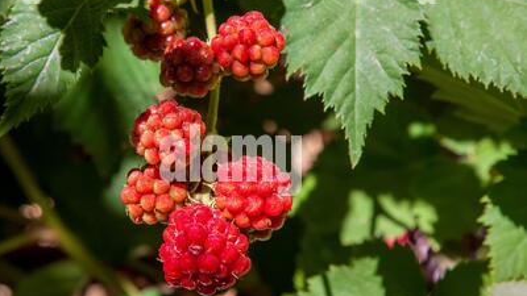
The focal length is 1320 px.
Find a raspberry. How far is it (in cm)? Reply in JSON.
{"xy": [203, 250], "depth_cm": 27.9}
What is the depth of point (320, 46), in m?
0.296
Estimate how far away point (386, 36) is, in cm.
29.2
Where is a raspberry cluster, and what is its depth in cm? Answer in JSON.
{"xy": [170, 140], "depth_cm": 28.2}
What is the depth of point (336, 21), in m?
0.296
